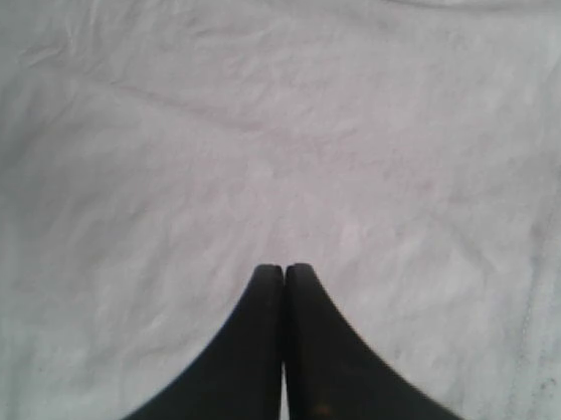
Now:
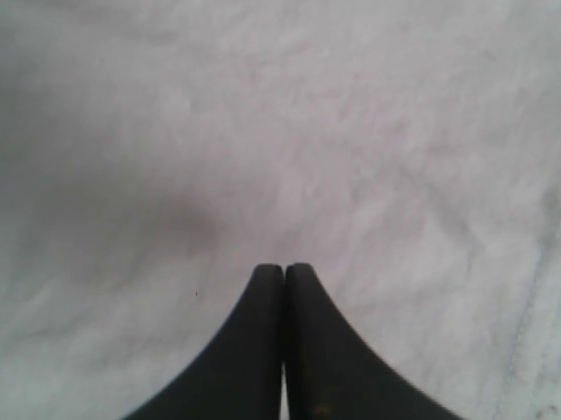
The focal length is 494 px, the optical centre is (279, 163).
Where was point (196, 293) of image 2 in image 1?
hidden
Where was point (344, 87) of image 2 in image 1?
[386, 158]
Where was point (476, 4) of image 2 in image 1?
[474, 102]
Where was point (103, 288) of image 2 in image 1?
[208, 312]
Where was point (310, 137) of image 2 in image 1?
[363, 193]
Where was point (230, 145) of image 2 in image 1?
[304, 200]
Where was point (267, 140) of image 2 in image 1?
[332, 196]
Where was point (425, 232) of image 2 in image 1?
[451, 258]
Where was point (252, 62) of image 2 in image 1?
[318, 142]
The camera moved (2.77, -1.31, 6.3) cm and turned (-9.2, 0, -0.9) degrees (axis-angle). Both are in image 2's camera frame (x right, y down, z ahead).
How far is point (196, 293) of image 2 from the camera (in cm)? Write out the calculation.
Same point in image 1: hidden, so can't triangulate
Depth ≈ 16.3 cm
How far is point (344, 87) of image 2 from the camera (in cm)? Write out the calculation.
Same point in image 1: (386, 158)
Lens distortion: small
With the camera's turn undone = (386, 158) rotated by (9.2, 0, 0.9) degrees = (388, 80)
Disparity in x = 388 - 344 = 44 px
Pixels from centre = 388 - 279 = 109 px
Depth = (focal length × move right - pixels from centre × move ahead) / disparity = (494 × 2.77 - 109 × 6.3) / 44 = (1368.38 - 686.7) / 44 = 681.68 / 44 = 15.5 cm
